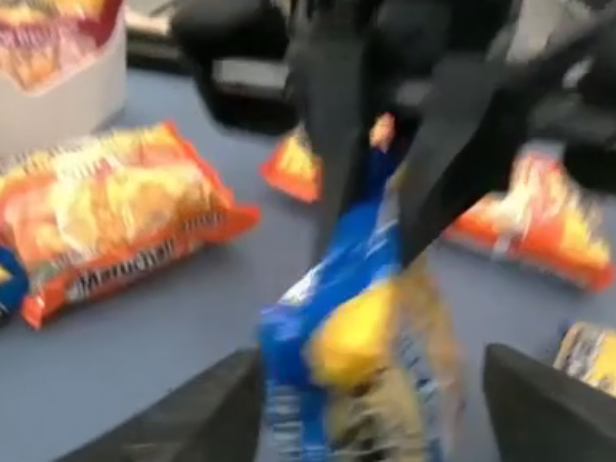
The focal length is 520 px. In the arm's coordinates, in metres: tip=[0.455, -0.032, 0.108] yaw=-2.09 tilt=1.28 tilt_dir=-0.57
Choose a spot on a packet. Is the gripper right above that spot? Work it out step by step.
Packet: at (357, 381)
Going straight down, the gripper lands at: (376, 365)
Error right in the image: about -0.004 m
Error up in the image: about -0.002 m
Image right, in the arm's axes = (cos(yaw), sin(yaw)) = (cos(-2.09), sin(-2.09)) = (-0.496, -0.868)
Image up, in the arm's axes = (-sin(yaw), cos(yaw)) = (0.868, -0.496)
Move = error right * image right + error up * image up = -0.004 * (-0.496, -0.868) + (-0.002) * (0.868, -0.496) = (0.000, 0.004) m
Target = tip + move = (0.455, -0.032) + (0.000, 0.004) = (0.455, -0.028) m
Length of the move = sqrt(0.000^2 + 0.004^2) = 0.004 m
Lined up (within 0.02 m)? 0.004 < 0.02, so yes
